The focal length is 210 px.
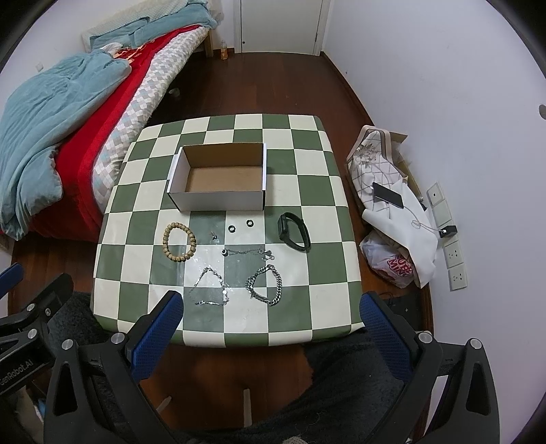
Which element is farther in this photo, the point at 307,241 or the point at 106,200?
the point at 106,200

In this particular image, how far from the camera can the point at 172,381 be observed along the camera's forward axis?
612 mm

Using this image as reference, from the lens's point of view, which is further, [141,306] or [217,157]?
[217,157]

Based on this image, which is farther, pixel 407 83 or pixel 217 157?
pixel 407 83

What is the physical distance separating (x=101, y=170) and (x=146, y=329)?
60.2 centimetres

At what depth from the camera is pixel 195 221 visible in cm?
40.4

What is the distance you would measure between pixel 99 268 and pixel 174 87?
1679 mm

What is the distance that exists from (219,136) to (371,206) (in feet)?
1.985

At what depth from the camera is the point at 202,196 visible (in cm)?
36.2

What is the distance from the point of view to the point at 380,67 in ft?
2.815

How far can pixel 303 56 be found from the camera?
1.689m

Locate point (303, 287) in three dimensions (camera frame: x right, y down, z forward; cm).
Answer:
(5.8, 9.9, 36.6)

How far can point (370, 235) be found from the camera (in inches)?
32.47

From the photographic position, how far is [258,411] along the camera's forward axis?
59.4 cm

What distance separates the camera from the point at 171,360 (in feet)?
2.124

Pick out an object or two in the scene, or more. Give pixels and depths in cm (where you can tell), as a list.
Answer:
- checkered table (307, 191): 44.4 cm
- empty open cardboard box (222, 181): 44.1 cm
- thin necklace (247, 253)
- wooden bead bracelet (180, 241)
- tiny earring (214, 236): 39.2 cm
- thin silver chain (210, 287)

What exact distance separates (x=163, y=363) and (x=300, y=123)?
980 millimetres

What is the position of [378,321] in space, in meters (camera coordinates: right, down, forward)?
(0.051, 0.043, 0.085)
